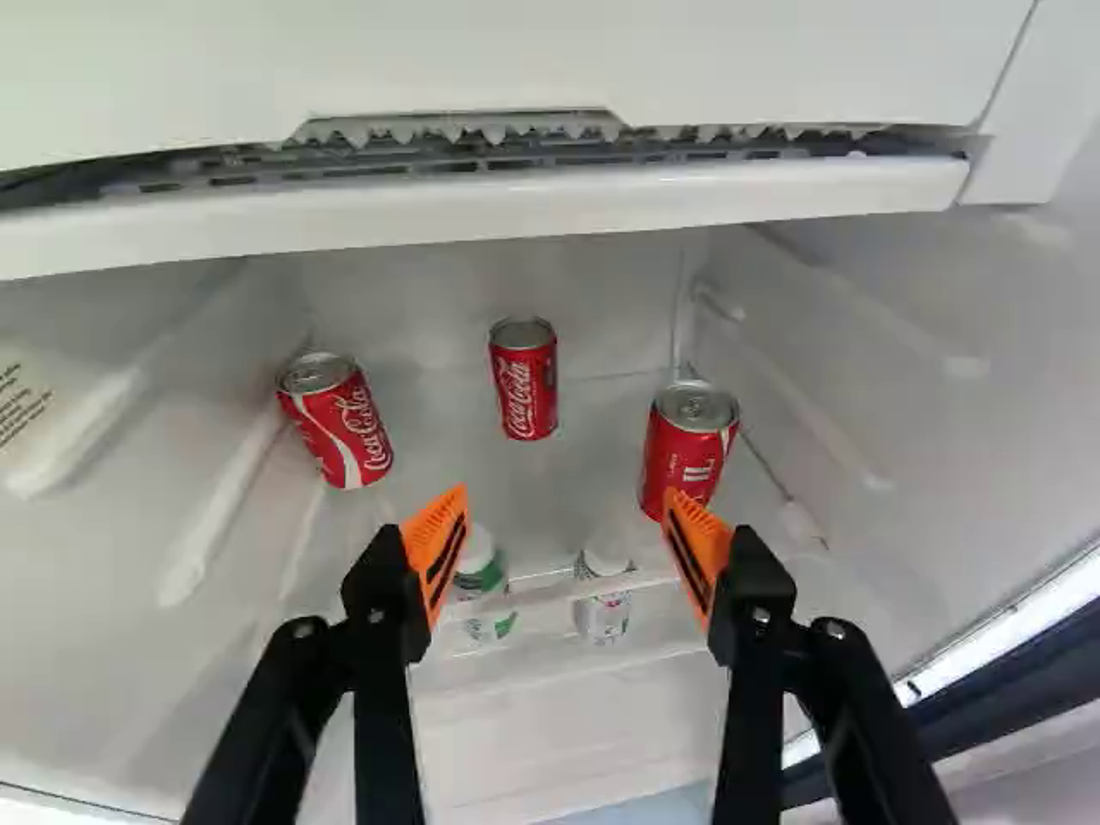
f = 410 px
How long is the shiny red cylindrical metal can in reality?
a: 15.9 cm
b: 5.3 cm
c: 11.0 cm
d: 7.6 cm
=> c
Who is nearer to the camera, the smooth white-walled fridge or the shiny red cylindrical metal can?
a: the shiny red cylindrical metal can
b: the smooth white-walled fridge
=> b
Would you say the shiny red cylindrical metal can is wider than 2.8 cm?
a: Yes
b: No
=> a
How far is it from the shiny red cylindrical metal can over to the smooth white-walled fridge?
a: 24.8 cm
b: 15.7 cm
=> a
